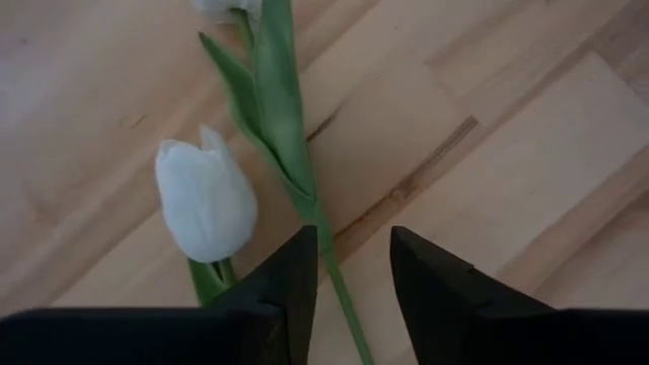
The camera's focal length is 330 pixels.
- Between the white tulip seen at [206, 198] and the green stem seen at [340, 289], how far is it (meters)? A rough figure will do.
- ~0.06m
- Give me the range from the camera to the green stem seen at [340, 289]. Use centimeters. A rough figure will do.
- ~13cm
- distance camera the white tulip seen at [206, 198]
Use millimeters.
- ~118mm
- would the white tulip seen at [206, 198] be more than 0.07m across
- No
